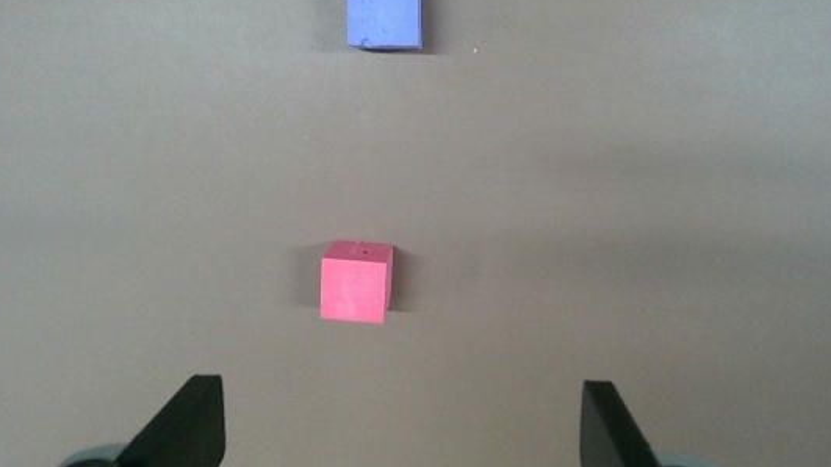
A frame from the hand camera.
How far are the pincers' tips from the pinkish-red cube seen at (354, 265) in cm? No need to be exact.
40
Please report the left/right offset of the purple-blue cube seen at (382, 2) from the gripper. Use cm. No need to be exact. Use signs: + is right.
-4
From the gripper's perspective, how far above or below its aim is the purple-blue cube seen at (382, 2) in cm? No need to be exact. Positive means down.
-19
Quick check: fingertips to the purple-blue cube seen at (382, 2), along the approach axis, how far in cm? No need to be exact.
37
